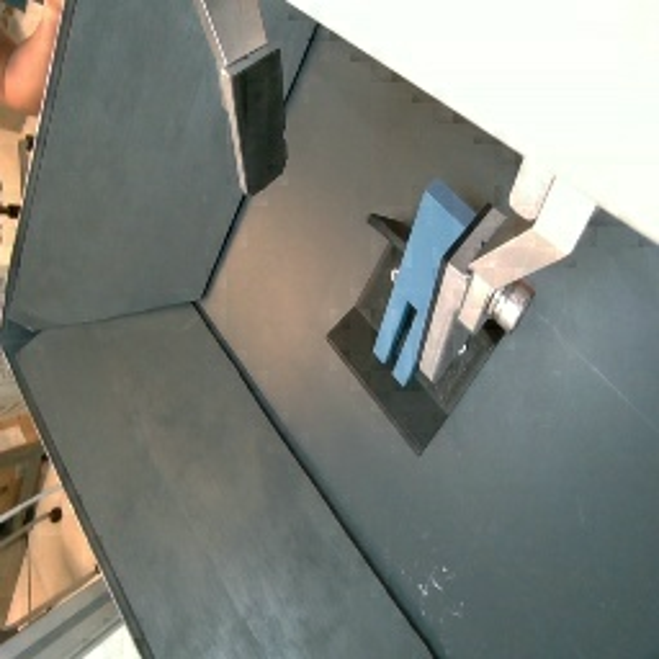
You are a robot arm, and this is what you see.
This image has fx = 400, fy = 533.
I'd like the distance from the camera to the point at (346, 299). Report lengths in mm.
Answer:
416 mm
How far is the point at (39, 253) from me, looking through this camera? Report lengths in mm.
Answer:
471 mm
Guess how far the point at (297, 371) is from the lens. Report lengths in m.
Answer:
0.455 m
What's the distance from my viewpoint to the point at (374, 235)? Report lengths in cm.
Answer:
39.6 cm
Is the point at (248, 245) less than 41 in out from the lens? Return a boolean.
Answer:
true
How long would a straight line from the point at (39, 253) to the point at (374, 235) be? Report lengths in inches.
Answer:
15.5 in
